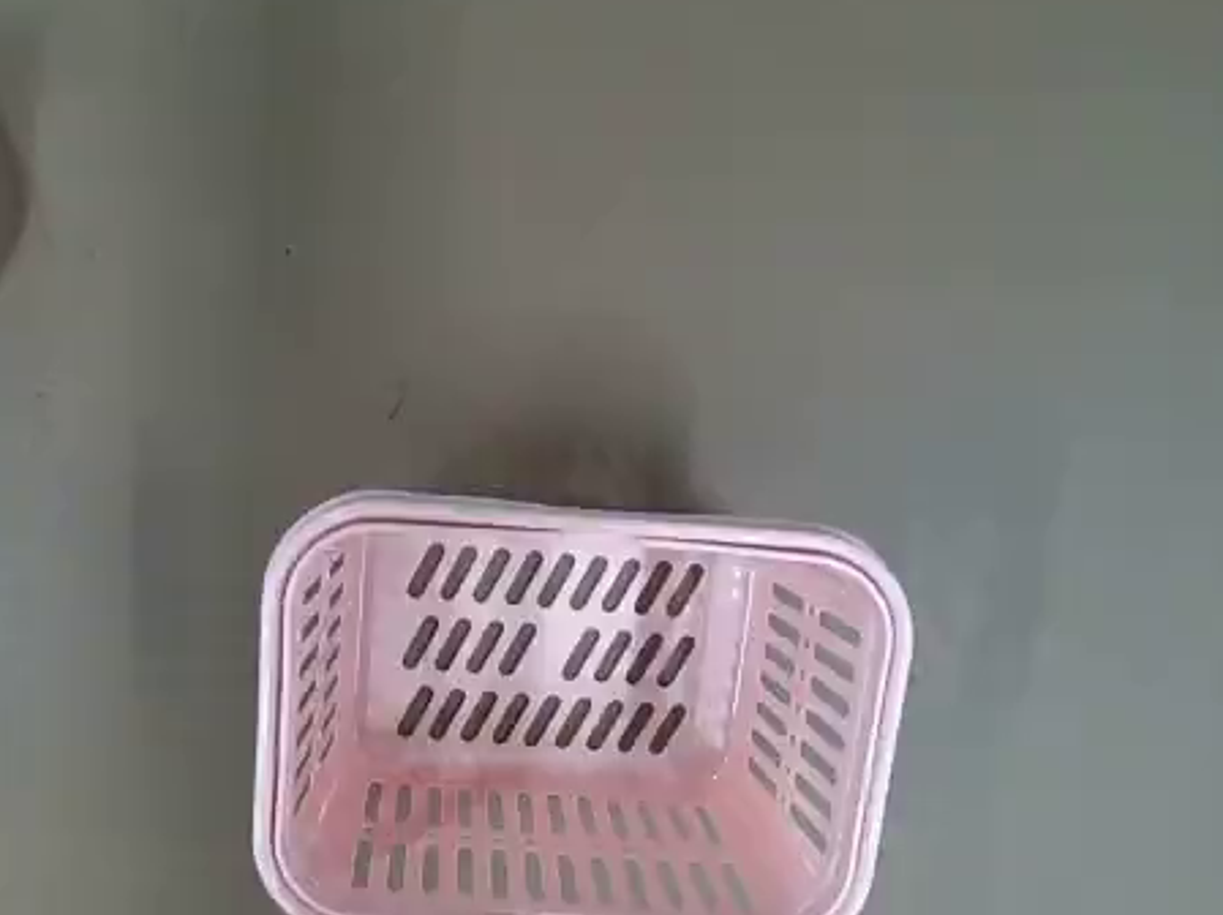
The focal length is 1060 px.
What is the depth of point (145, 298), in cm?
56.1
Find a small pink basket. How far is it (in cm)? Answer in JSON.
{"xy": [565, 733], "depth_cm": 61.3}
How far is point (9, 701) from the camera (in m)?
0.60
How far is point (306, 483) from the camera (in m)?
0.58
